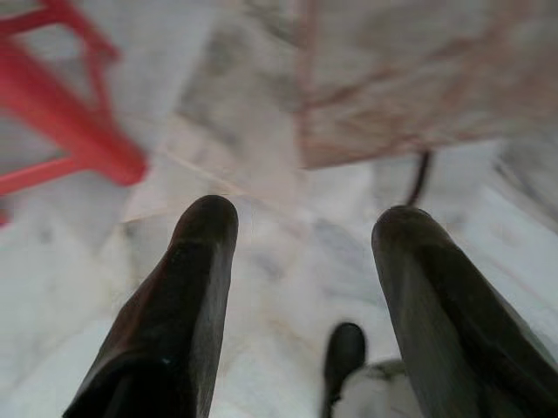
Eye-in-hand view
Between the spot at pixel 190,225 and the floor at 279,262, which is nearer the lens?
The spot at pixel 190,225
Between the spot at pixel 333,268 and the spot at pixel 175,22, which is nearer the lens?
The spot at pixel 333,268
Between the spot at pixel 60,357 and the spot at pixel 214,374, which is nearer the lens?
The spot at pixel 214,374
